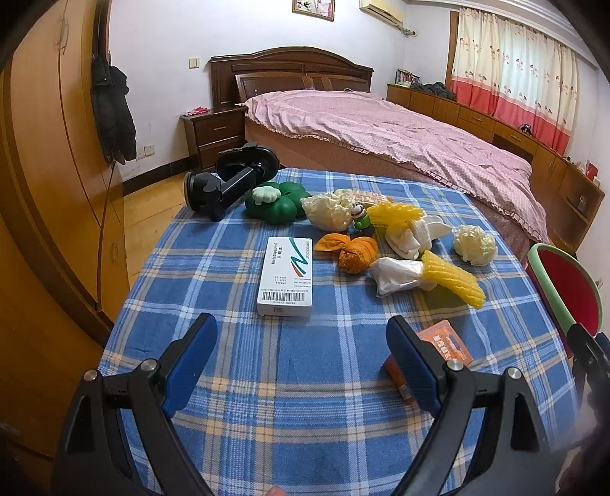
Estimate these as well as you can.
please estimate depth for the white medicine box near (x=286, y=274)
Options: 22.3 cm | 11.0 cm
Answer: 22.3 cm
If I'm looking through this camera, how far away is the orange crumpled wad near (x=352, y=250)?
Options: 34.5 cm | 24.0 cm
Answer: 24.0 cm
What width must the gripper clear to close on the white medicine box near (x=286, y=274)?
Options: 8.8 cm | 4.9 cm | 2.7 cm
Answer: 4.9 cm
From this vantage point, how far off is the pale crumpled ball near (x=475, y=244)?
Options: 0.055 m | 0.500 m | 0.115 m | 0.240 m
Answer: 0.240 m
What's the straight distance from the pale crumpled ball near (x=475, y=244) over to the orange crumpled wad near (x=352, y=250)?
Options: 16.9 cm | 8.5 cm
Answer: 16.9 cm
